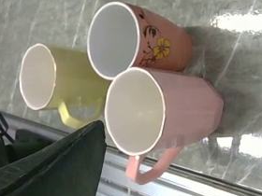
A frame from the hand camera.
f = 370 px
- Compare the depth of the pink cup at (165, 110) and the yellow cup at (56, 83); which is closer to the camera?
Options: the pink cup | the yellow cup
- the pink cup
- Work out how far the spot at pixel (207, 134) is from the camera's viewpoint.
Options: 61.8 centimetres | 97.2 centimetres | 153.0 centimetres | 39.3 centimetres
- 39.3 centimetres
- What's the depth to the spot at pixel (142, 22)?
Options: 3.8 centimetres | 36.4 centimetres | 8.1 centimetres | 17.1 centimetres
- 36.4 centimetres
